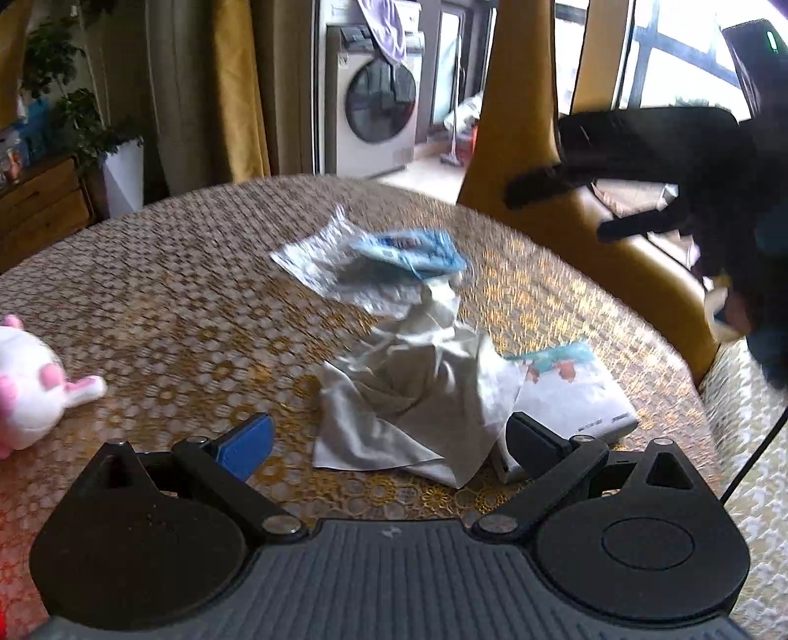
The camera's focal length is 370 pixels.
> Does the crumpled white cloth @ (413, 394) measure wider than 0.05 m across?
yes
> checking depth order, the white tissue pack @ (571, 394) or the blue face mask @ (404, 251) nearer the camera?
the white tissue pack
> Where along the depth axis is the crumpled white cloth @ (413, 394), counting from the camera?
~23.1 cm
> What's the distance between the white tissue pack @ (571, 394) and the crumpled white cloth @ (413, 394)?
~10.9 cm
